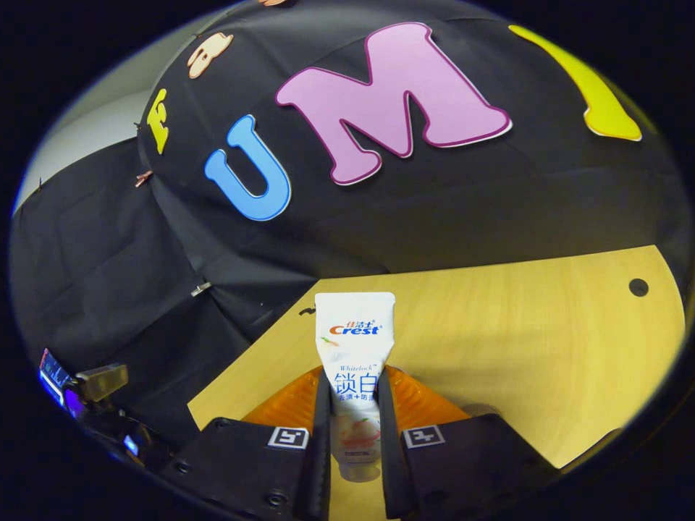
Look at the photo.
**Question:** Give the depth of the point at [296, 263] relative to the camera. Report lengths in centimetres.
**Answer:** 82.0 centimetres

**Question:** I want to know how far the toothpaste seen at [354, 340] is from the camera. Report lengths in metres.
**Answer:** 0.129 metres

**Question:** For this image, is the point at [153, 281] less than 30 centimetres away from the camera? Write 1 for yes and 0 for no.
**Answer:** 0

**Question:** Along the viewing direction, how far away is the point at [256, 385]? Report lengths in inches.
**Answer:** 20.5 inches

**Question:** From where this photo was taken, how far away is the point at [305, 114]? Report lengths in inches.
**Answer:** 14.9 inches

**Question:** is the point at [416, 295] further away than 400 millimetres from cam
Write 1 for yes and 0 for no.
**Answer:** 1

